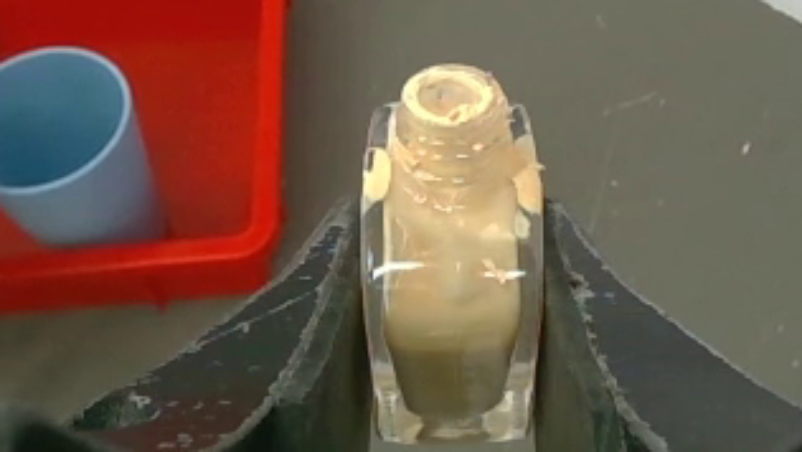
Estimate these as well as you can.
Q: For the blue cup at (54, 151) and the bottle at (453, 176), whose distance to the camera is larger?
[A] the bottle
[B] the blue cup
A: B
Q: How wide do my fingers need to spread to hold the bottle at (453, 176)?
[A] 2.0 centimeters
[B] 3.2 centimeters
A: A
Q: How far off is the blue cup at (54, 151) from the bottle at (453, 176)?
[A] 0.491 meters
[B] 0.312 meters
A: A
